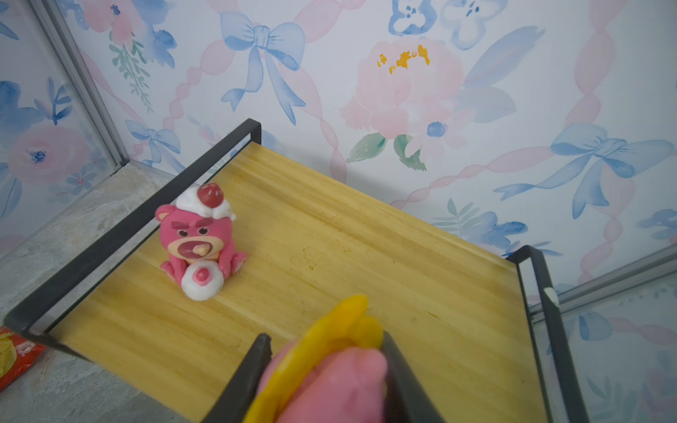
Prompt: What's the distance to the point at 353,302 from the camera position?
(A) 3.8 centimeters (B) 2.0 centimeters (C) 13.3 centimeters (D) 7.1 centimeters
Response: D

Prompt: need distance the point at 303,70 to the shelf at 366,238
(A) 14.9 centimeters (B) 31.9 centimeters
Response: B

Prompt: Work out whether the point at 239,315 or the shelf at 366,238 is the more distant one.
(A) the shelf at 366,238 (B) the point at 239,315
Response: A

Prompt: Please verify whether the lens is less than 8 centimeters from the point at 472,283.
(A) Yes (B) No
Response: B

